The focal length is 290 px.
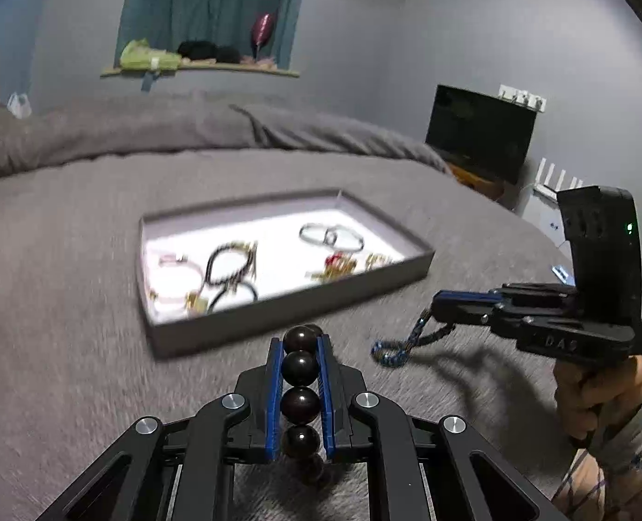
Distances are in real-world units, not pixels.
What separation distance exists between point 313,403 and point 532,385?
0.250m

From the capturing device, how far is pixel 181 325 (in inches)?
6.57

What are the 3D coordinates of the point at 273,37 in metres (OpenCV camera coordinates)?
(-0.387, -2.077, 2.011)

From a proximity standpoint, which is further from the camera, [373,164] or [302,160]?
[373,164]

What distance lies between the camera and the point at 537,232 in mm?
603

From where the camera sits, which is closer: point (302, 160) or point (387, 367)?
point (387, 367)

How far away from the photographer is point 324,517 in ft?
0.335

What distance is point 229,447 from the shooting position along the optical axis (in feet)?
0.197

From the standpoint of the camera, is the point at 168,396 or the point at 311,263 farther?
the point at 311,263

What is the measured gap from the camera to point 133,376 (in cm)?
15.1

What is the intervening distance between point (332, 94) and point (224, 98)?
1.581 m

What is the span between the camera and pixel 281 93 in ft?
6.910

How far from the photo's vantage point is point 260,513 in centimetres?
9.8

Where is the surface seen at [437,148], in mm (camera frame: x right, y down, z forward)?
(755, -730, 1640)

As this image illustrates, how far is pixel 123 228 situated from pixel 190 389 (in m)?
0.264

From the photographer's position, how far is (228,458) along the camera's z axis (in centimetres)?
5.9

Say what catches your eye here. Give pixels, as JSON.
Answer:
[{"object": "dark wooden-bead bracelet", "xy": [300, 392]}]

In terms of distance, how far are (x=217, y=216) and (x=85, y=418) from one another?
0.902 ft
